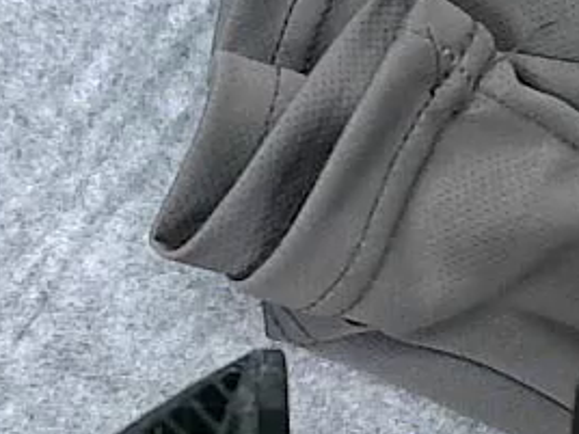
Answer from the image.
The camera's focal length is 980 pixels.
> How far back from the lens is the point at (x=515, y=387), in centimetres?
20.5 centimetres
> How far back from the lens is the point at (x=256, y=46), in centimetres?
18.6 centimetres
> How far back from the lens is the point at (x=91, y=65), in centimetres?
19.8 centimetres
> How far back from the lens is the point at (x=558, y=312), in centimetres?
18.4 centimetres
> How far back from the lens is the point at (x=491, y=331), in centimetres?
19.0 centimetres
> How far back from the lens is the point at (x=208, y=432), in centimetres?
11.8 centimetres
